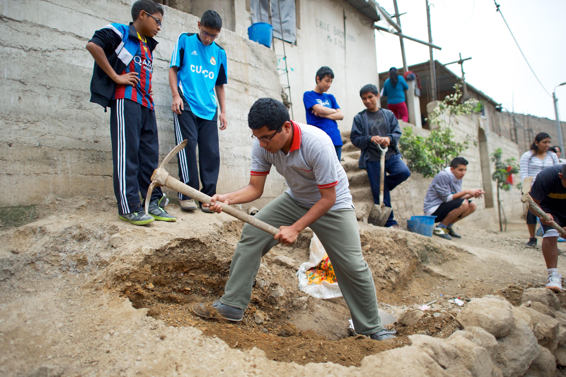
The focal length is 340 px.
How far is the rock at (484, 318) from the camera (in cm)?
222.1
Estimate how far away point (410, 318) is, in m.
2.461
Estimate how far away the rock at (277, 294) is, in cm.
258.2
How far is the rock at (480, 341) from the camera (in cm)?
206.1
